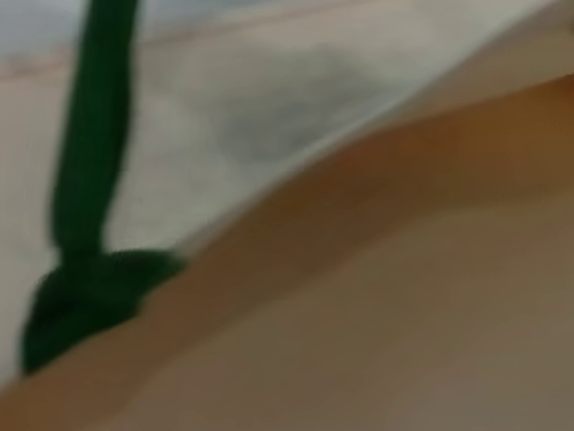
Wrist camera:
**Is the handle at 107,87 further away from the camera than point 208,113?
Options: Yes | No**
No

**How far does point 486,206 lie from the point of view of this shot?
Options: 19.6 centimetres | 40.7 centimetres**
40.7 centimetres

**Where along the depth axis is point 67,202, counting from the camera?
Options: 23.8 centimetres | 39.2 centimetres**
23.8 centimetres

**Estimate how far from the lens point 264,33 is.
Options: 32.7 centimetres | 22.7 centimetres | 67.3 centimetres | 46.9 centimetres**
46.9 centimetres

